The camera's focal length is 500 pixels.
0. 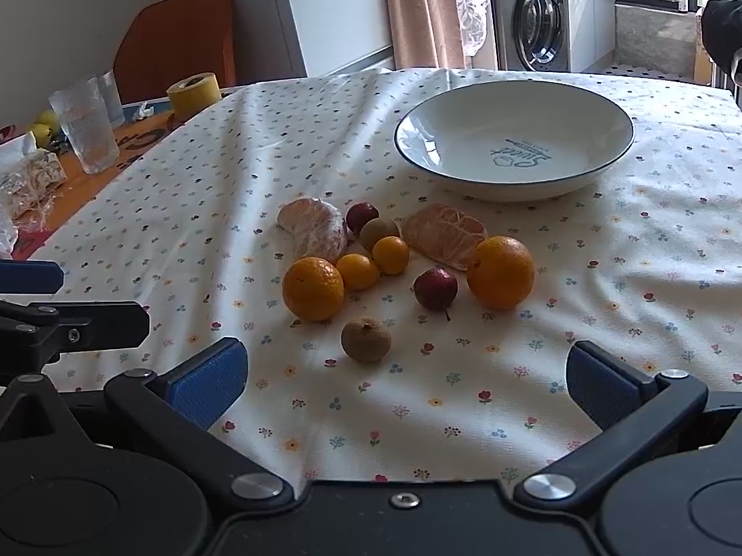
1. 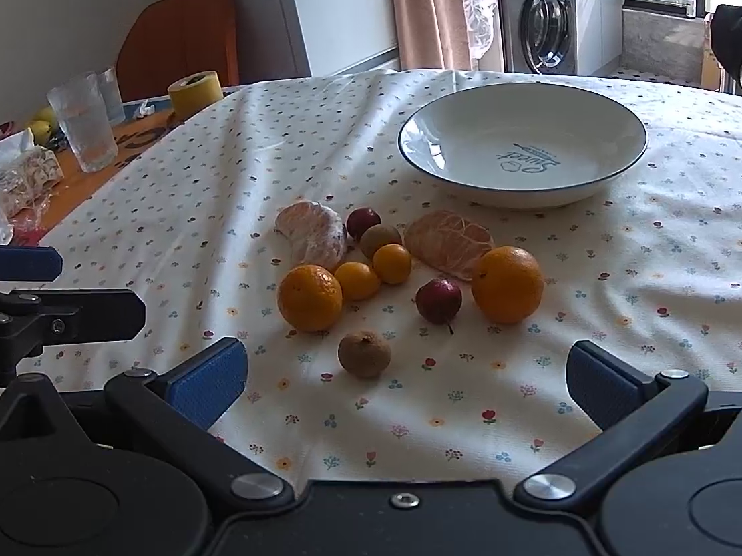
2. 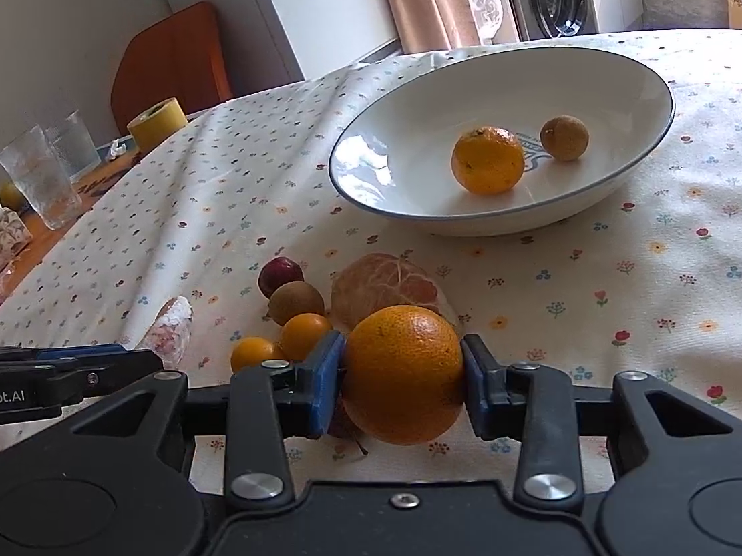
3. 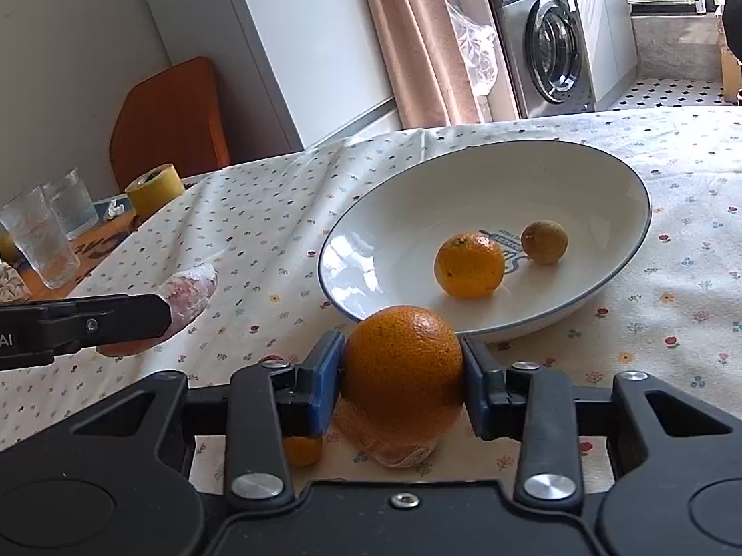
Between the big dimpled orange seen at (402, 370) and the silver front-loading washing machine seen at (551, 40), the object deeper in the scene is the silver front-loading washing machine.
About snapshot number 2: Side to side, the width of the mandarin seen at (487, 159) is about 4.1 cm.
